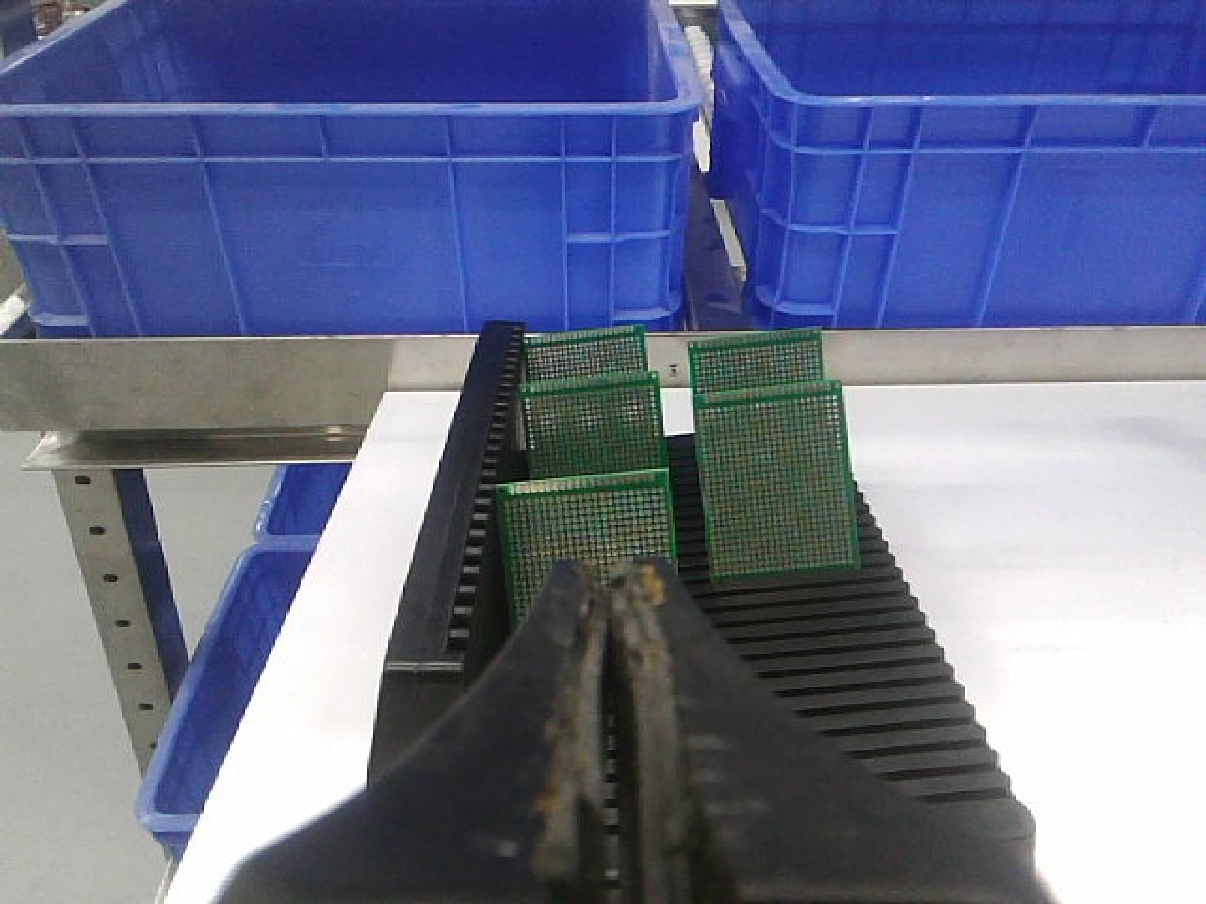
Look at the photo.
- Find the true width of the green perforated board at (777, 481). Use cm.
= 6.0
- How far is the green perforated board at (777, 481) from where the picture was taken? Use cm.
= 37.0
